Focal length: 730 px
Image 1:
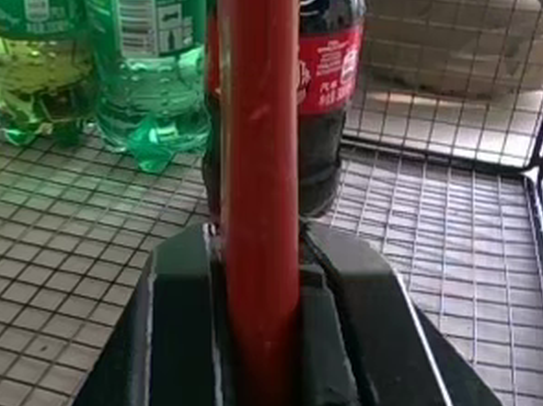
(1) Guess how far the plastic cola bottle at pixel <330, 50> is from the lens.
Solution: 27 cm
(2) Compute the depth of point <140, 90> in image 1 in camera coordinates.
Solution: 33 cm
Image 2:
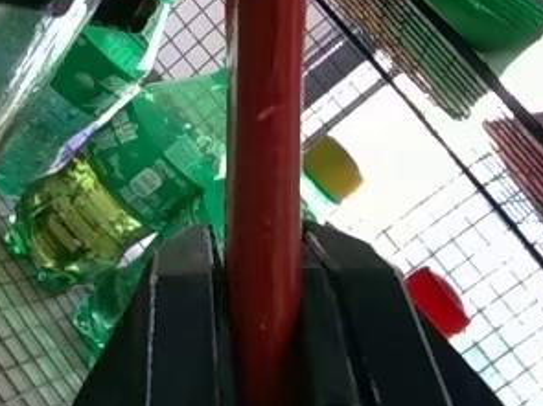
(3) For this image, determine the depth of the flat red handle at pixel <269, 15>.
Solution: 7 cm
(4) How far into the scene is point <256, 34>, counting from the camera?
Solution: 7 cm
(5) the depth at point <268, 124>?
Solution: 7 cm
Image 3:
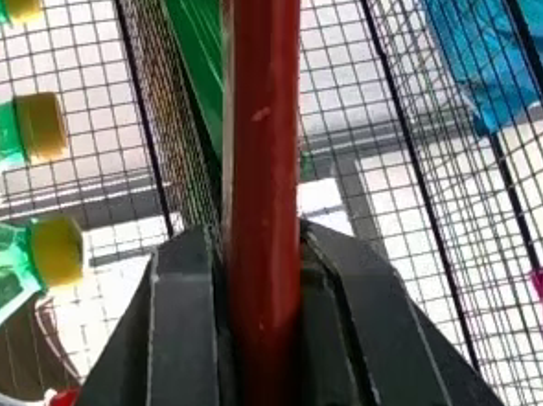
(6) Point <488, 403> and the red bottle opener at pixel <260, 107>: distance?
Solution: 3 cm
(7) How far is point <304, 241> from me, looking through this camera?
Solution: 9 cm
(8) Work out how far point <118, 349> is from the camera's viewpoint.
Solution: 7 cm
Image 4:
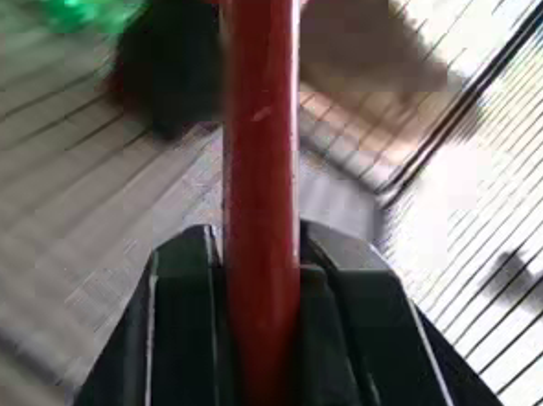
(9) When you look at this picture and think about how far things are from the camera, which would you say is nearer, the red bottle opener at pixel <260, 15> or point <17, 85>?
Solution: the red bottle opener at pixel <260, 15>
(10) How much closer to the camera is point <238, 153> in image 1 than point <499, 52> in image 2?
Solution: 14 cm
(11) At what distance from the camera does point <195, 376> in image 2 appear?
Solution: 7 cm
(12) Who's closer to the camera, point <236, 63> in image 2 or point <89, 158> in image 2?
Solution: point <236, 63> in image 2
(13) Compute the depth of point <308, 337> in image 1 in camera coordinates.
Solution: 7 cm
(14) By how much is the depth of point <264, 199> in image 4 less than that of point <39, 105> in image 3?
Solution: 25 cm
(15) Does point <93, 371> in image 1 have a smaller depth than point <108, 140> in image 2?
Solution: yes
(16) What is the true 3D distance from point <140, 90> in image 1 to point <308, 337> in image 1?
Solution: 28 cm
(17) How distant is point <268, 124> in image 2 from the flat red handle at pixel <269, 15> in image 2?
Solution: 1 cm
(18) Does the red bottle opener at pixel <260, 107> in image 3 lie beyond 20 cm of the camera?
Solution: no
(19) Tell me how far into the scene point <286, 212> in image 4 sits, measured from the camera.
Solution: 7 cm
